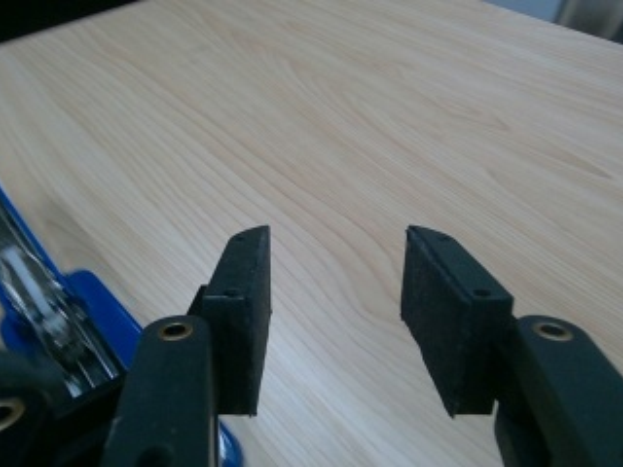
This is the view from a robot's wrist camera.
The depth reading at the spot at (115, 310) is 0.195 metres.
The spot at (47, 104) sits 0.337 metres from the camera.
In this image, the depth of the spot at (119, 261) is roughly 0.230 metres.
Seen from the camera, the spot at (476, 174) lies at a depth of 0.270 metres.
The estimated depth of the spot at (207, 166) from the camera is 0.281 metres.
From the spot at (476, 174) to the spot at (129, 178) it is 0.225 metres.
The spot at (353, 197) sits 0.259 metres from the camera.
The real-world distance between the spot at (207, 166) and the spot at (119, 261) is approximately 0.087 metres.
